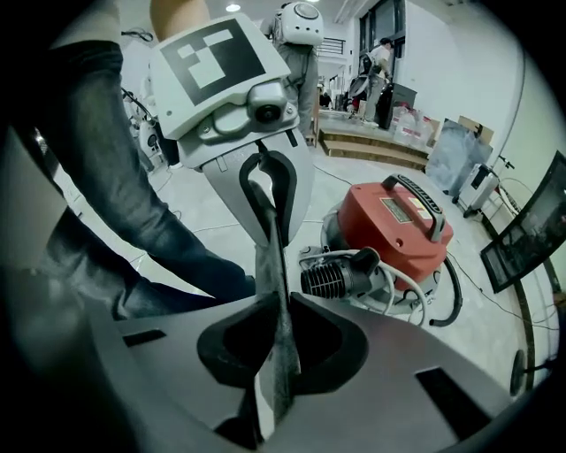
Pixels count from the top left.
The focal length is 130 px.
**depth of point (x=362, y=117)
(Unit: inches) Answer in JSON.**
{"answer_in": 70.5}

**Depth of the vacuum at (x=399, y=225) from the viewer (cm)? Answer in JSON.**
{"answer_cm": 16.3}

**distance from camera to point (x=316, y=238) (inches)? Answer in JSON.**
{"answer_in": 28.3}

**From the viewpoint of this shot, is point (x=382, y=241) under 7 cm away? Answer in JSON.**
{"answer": false}

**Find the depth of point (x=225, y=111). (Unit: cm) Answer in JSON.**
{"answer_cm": 7.7}

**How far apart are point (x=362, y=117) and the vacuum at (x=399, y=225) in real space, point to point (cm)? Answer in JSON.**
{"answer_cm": 285.2}

